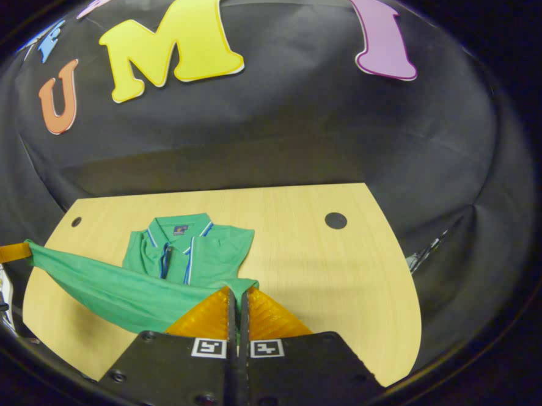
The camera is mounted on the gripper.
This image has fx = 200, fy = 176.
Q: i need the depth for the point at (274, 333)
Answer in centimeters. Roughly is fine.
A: 8 cm
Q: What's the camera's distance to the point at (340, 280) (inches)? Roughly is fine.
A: 14 in
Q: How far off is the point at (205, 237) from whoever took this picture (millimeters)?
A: 413 mm
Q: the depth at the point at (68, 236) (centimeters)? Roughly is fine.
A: 42 cm
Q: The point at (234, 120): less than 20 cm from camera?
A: no
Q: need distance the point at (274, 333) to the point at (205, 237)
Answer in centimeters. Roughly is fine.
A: 36 cm
